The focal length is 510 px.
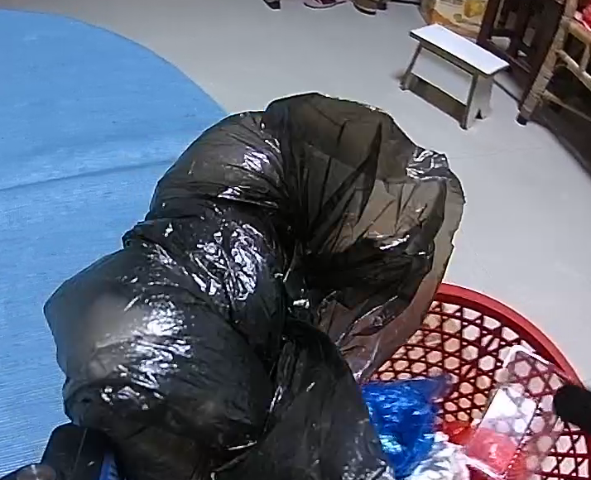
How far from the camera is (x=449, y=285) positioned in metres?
0.37

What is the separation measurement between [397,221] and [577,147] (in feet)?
6.48

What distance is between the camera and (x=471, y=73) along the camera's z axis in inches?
60.69

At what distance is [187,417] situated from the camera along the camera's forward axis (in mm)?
77

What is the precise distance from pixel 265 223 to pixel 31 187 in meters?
0.25

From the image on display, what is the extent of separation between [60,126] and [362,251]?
314 millimetres

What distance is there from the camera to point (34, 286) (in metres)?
0.25

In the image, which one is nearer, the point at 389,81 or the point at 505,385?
the point at 505,385

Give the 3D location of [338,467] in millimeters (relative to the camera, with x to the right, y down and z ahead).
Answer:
(8, 33, 71)

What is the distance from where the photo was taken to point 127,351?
0.08 meters

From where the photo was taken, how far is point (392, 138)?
4.42 inches

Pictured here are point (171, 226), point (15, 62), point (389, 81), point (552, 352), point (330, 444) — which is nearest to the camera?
point (330, 444)

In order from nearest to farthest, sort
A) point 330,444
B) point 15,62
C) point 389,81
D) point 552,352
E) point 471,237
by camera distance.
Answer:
point 330,444
point 552,352
point 15,62
point 471,237
point 389,81

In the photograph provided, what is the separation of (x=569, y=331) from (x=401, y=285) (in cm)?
123.1

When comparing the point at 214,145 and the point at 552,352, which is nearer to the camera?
the point at 214,145

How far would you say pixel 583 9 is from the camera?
142.9cm

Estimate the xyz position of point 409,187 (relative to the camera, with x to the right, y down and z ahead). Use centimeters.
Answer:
(2.5, -1.1, 11.0)

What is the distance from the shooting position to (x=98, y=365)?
7.9cm

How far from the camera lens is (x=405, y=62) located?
191.0 cm

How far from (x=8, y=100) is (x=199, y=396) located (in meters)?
0.39

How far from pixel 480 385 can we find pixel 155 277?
1.192ft

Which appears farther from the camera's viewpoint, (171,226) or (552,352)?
(552,352)

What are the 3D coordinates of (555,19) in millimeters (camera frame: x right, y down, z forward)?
(977, -767, 1535)
